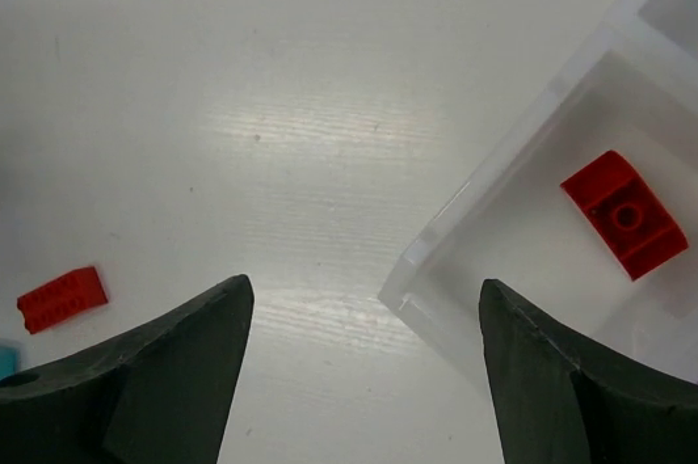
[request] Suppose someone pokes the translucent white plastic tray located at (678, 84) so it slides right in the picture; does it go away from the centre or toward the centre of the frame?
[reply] away from the centre
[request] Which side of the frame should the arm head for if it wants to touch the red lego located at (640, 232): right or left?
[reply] right
